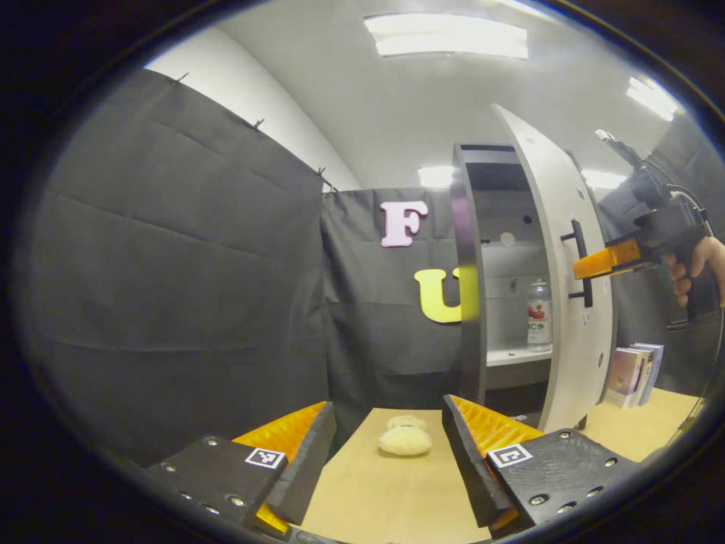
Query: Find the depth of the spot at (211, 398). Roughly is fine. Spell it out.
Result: Five hundred seventy-five millimetres
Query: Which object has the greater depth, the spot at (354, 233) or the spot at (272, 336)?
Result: The spot at (354, 233)
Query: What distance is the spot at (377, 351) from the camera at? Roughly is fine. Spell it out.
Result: One thousand one hundred sixty-one millimetres
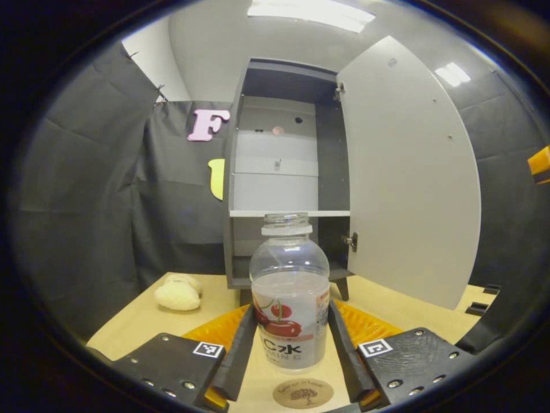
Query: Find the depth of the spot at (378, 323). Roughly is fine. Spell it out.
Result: Eighty-four millimetres
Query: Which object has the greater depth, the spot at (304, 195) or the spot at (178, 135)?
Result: The spot at (178, 135)
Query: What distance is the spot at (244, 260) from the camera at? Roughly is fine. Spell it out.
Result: Six hundred twenty-seven millimetres
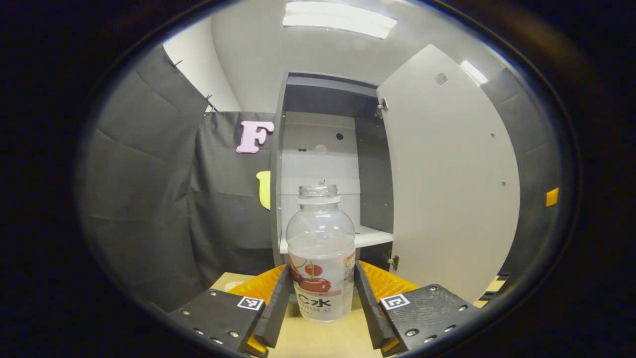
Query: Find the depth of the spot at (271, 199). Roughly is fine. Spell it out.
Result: Three hundred eighty-two millimetres
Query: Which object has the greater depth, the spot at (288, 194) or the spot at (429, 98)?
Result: The spot at (288, 194)
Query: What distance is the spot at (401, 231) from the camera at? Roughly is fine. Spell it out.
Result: Four hundred fourteen millimetres
